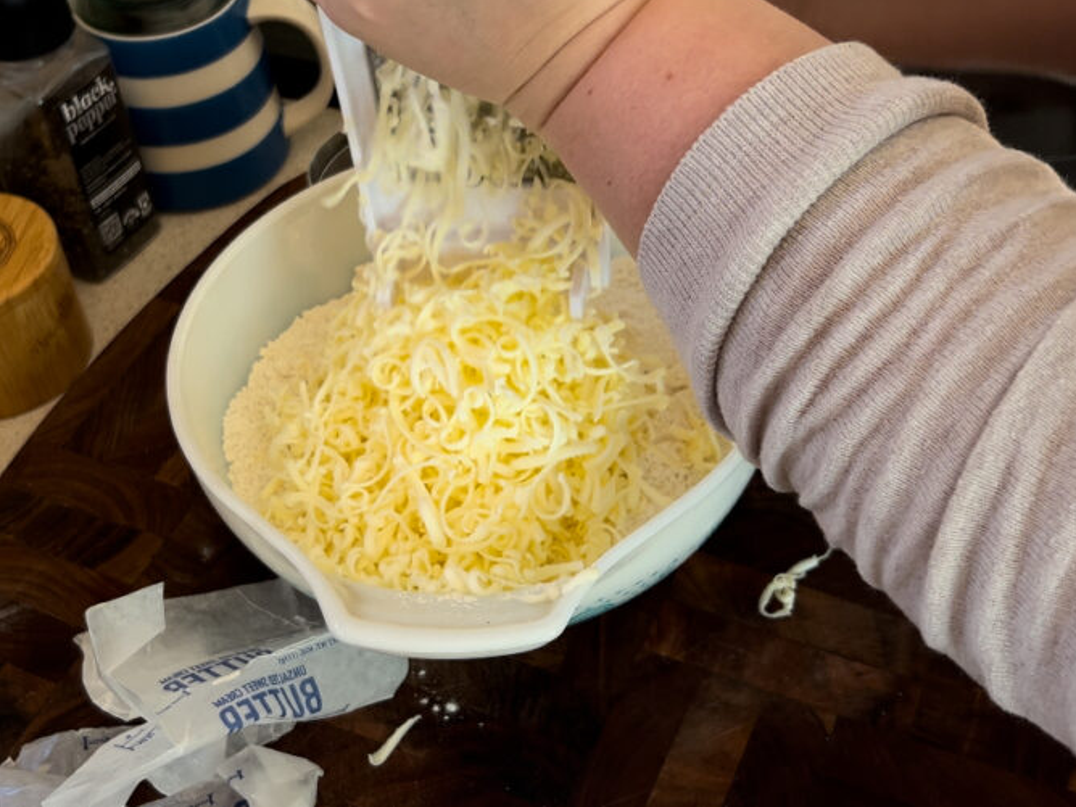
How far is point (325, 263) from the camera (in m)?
0.769
